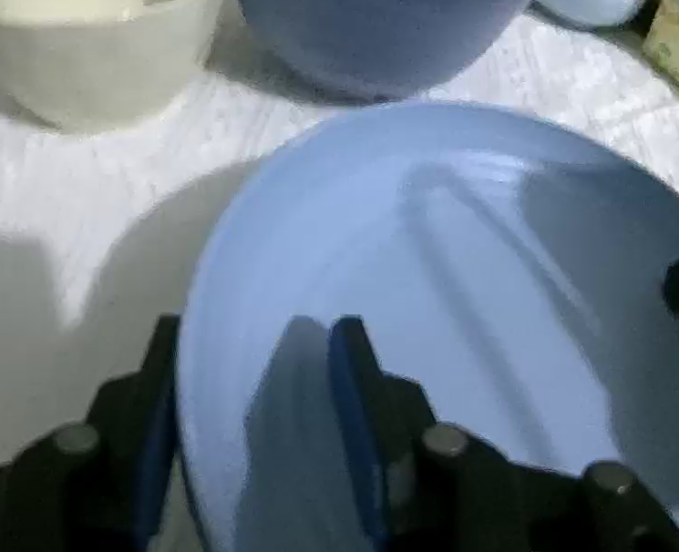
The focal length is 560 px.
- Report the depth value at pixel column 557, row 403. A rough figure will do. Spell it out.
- fifteen centimetres
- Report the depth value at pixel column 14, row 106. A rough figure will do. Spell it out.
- twenty-two centimetres
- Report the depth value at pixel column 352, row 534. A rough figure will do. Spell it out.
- eleven centimetres
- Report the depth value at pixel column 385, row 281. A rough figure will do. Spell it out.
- sixteen centimetres
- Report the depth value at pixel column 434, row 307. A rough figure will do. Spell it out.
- sixteen centimetres
